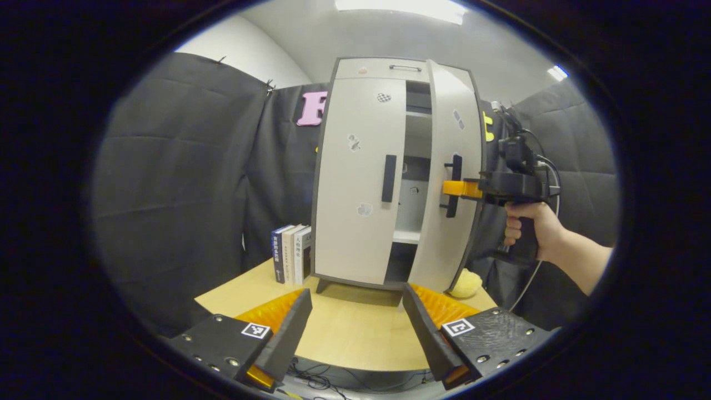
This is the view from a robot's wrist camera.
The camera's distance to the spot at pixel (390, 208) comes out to 50 cm.
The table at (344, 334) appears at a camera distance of 40 cm.
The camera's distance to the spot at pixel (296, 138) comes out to 99 cm.
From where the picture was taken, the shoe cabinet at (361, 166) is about 50 cm away.
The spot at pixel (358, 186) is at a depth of 51 cm.
